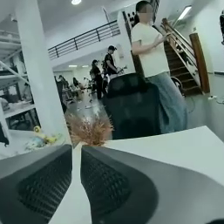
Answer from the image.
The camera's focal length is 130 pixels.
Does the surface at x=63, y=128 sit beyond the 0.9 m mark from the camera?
yes
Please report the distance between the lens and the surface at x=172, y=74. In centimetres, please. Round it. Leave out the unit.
319
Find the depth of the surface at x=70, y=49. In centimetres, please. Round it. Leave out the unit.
605
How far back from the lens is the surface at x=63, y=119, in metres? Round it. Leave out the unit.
1.56
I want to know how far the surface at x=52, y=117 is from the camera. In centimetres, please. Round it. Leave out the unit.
140
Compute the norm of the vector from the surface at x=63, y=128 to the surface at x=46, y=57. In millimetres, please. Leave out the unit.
906
